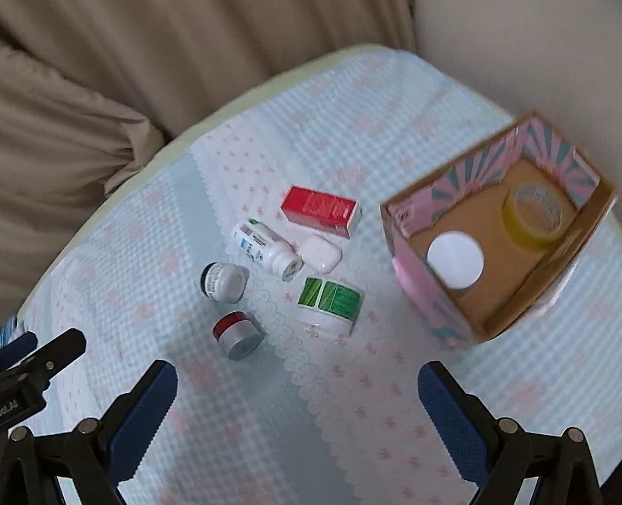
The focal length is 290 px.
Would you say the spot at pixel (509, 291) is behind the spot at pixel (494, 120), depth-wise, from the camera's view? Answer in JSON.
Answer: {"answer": false}
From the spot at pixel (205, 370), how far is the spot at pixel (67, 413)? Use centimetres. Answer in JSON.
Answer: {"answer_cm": 43.6}
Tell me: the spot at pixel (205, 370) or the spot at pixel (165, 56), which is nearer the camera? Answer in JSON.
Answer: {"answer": "spot at pixel (205, 370)"}
